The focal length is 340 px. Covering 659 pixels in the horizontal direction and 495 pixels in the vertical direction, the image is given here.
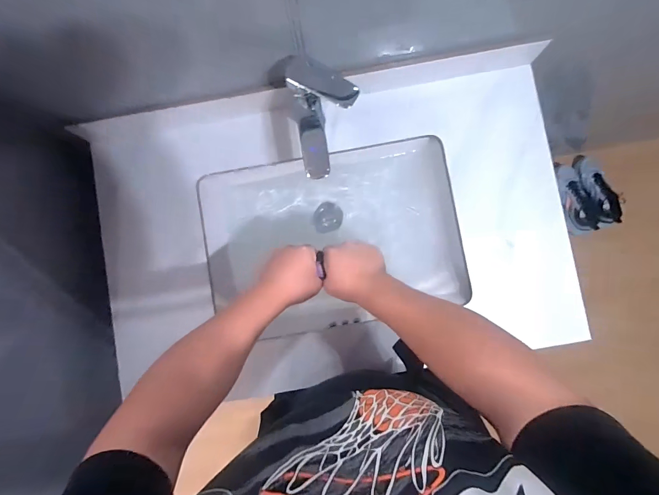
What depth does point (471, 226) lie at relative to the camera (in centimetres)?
58.7

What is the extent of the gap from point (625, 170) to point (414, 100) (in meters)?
1.789

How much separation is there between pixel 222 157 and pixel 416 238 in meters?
0.405

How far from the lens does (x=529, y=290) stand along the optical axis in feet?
1.899

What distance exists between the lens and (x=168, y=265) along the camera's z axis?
59.5cm

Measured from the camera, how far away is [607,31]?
1.546 m

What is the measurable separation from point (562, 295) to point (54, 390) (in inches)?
33.74

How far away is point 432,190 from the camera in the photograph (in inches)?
24.91

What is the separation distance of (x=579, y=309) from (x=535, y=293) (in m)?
0.071

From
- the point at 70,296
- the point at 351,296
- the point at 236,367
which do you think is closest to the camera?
the point at 236,367

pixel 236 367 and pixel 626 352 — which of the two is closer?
pixel 236 367

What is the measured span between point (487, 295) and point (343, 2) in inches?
20.12

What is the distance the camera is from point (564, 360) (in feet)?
6.411

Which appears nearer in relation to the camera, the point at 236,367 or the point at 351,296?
the point at 236,367

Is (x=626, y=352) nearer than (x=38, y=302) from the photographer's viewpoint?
No

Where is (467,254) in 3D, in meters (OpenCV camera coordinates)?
(0.239, 0.012, 0.585)

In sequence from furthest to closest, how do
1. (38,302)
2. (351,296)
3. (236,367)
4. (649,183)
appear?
(649,183), (38,302), (351,296), (236,367)

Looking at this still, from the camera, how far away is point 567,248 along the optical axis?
1.882 feet

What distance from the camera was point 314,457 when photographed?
292mm

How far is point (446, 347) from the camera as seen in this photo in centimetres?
36.4

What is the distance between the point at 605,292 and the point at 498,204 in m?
1.761

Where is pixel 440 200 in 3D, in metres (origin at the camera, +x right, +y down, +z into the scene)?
(0.205, -0.086, 0.627)

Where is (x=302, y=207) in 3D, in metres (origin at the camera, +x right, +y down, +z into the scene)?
(-0.057, -0.085, 0.717)
